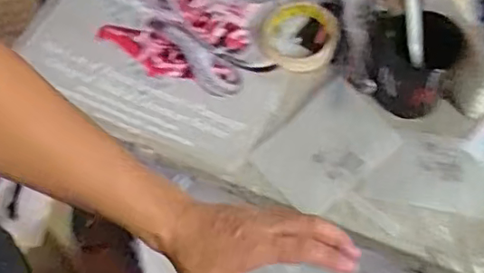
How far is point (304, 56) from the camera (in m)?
0.703
